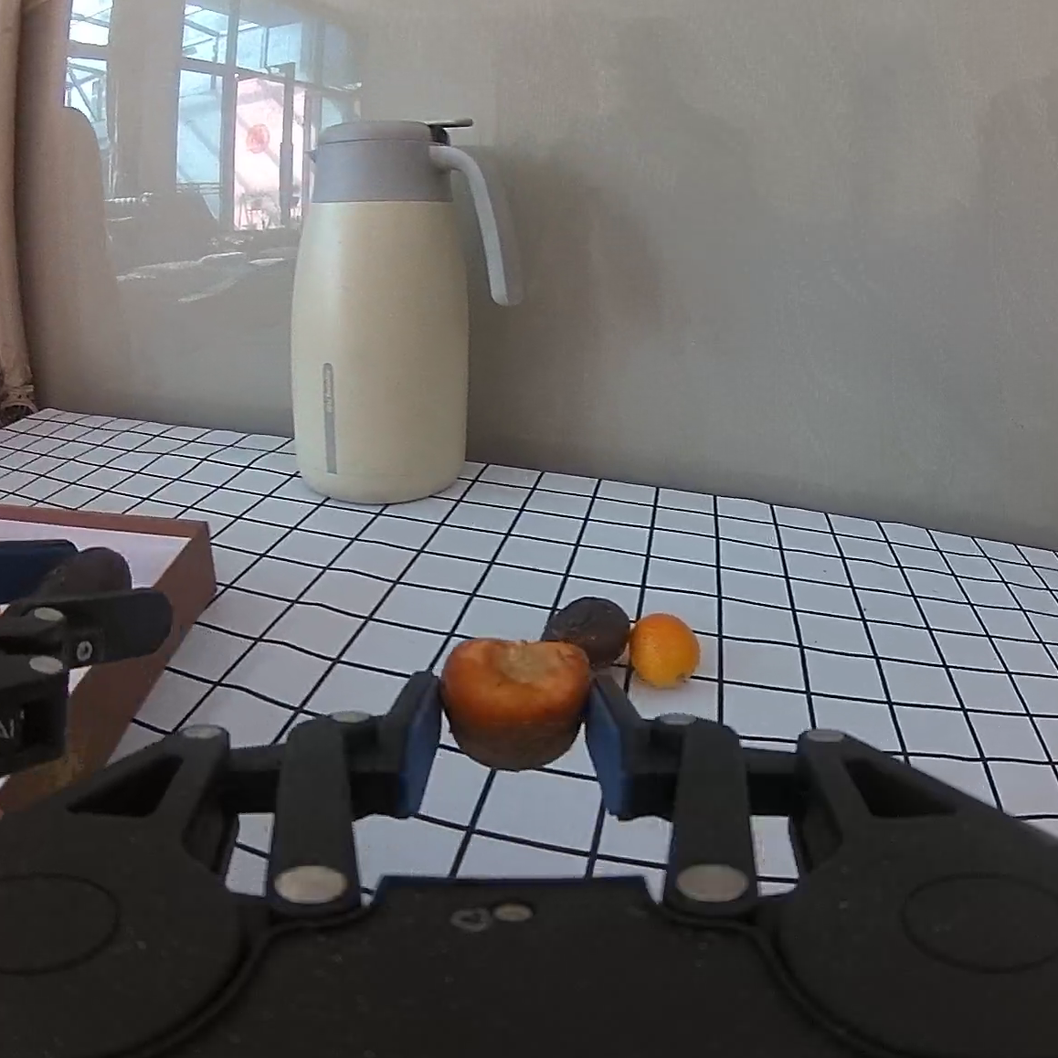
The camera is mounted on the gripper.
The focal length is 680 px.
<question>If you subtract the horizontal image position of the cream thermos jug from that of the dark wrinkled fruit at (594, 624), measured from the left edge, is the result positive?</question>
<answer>yes</answer>
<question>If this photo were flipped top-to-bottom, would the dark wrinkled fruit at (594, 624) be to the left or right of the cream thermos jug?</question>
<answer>right</answer>
